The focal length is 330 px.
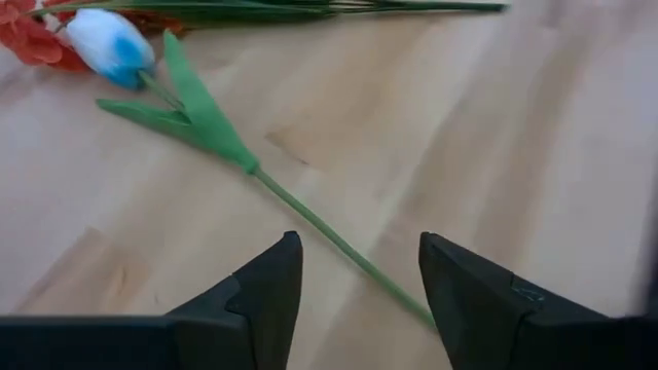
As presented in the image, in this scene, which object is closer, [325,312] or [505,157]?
[325,312]

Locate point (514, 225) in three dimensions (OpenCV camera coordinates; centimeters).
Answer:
(10.7, 2.2, 19.5)

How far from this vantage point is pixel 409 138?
0.210 metres

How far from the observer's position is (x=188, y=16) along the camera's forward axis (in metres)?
0.220

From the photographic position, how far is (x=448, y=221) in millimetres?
192

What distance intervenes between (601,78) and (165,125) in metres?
0.306

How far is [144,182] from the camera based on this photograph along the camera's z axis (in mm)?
184

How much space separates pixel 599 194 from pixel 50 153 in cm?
32.9

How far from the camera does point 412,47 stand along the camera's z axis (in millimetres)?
239

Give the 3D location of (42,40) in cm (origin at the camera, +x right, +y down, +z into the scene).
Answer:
(-16.0, -8.2, 18.3)

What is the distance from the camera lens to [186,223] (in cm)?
17.8

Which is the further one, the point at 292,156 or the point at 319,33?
the point at 319,33

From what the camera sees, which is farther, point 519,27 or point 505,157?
point 519,27

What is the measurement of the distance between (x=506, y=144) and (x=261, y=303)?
20.4cm

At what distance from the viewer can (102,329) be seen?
3.5 centimetres

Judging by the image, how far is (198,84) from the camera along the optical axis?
185mm

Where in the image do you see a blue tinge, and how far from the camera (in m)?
(125, 62), 0.184 m

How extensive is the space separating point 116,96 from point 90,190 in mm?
62
